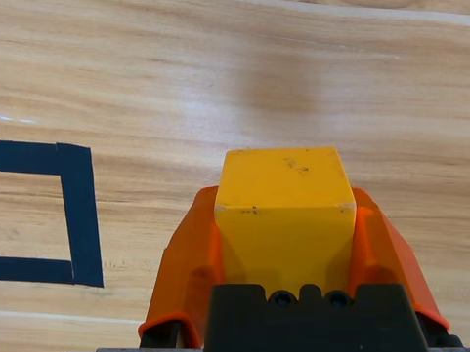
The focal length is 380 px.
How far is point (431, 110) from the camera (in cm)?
21.3
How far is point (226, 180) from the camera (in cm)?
12.2
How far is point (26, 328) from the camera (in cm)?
27.8
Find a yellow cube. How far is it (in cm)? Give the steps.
Position in the image: (284, 205)
Edges: (217, 223), (354, 220)
Size in pixels = sqrt((354 - 217)^2 + (223 - 220)^2) = 137 px
Real size ≈ 4.0 cm
Depth = focal length * real size / size in pixels = 380 * 4.0 / 137 = 11.1 cm
